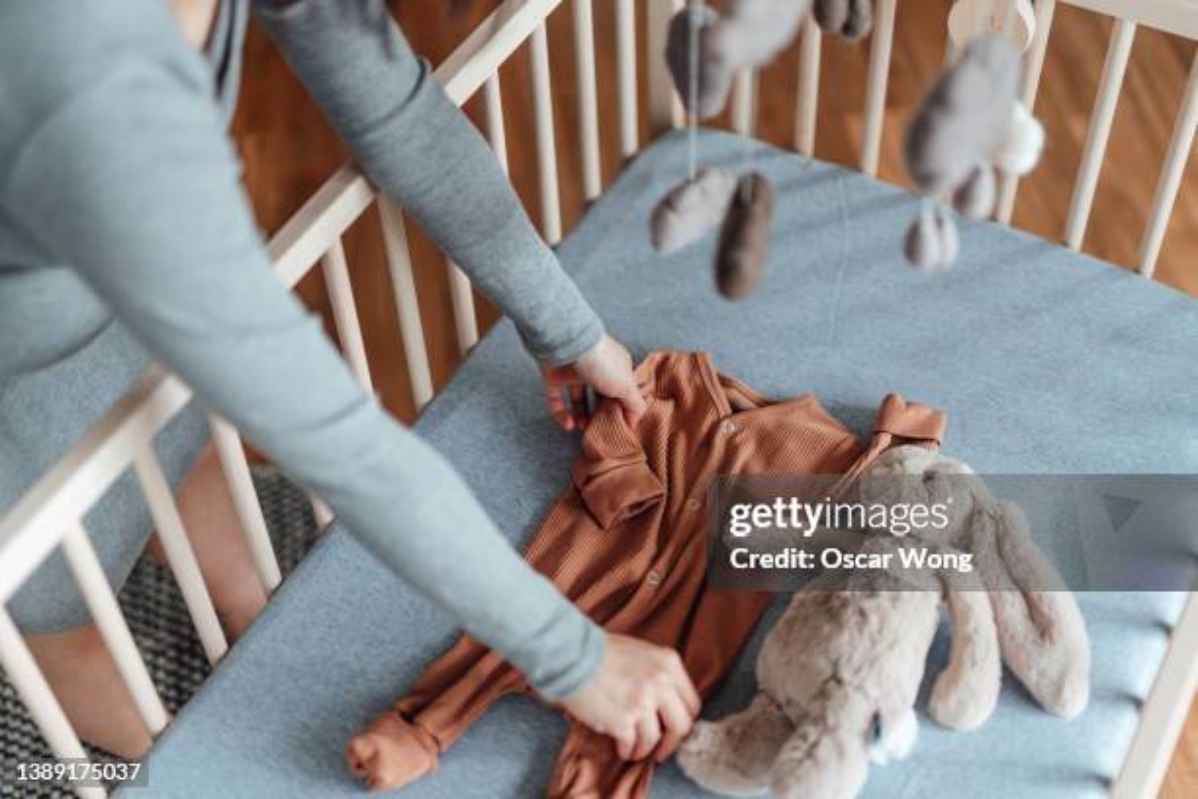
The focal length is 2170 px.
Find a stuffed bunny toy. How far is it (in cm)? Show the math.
Position in the image: (1003, 572)
Edges: (907, 447), (1089, 698)
Apparent size = √((1089 - 907)² + (698 - 447)²) = 310 px
Physical size ≈ 21.0 cm
Distance from the camera = focal length · physical size / apparent size = 2170 · 21.0 / 310 = 147.0 cm
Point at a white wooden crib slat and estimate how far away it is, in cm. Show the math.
Position in the image: (1099, 132)
Edges: (1069, 247), (1126, 20)
Apparent size = √((1126 - 1069)² + (247 - 20)²) = 234 px
Physical size ≈ 18.0 cm
Distance from the camera = focal length · physical size / apparent size = 2170 · 18.0 / 234 = 166.9 cm
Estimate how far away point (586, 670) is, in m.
1.342
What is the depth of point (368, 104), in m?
1.423
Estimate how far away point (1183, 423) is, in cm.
161.4
